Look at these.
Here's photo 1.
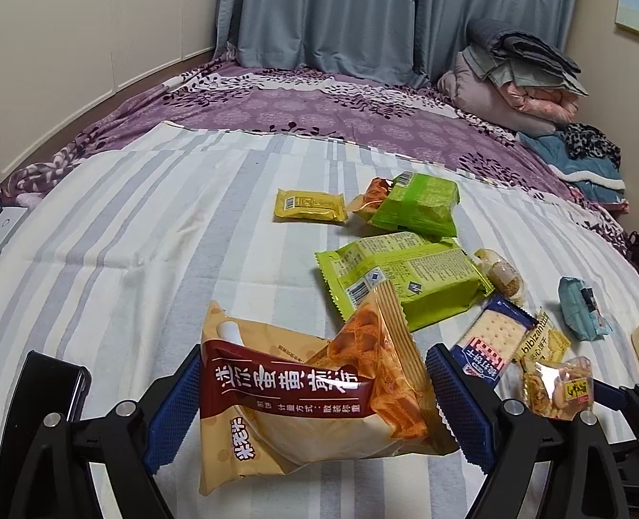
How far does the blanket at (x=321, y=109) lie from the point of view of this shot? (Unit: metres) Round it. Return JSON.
{"value_m": 0.77}

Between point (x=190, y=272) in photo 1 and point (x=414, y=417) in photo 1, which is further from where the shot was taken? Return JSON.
{"value": "point (x=190, y=272) in photo 1"}

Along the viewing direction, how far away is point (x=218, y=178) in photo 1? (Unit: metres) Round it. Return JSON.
{"value_m": 0.35}

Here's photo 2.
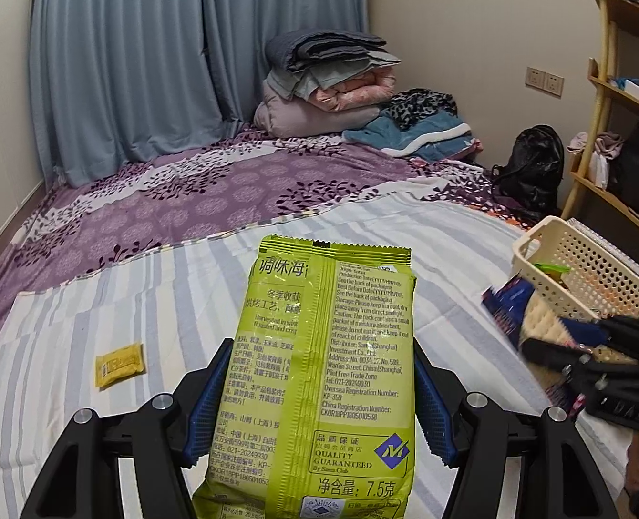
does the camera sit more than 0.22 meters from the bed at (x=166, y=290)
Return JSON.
{"value": true}

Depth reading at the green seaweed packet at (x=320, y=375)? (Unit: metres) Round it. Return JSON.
{"value_m": 0.09}

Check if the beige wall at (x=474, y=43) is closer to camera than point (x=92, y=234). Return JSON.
{"value": false}

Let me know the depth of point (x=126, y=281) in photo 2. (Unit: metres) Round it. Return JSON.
{"value_m": 0.51}

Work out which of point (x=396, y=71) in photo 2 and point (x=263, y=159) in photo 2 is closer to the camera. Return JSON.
{"value": "point (x=263, y=159) in photo 2"}

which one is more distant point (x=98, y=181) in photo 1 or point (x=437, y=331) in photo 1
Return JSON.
{"value": "point (x=98, y=181) in photo 1"}

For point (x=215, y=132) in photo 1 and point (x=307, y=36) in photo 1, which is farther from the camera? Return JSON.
{"value": "point (x=307, y=36) in photo 1"}

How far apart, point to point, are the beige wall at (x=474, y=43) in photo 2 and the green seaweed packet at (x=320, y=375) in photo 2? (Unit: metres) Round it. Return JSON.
{"value_m": 1.50}

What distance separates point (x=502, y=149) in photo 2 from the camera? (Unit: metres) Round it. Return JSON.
{"value_m": 1.06}

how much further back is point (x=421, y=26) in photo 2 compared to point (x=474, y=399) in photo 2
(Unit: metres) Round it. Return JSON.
{"value_m": 1.04}

